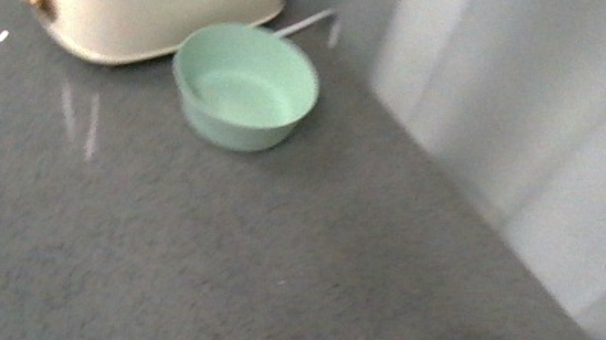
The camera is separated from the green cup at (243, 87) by 56.1cm.
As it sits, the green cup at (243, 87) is 4.0cm tall.
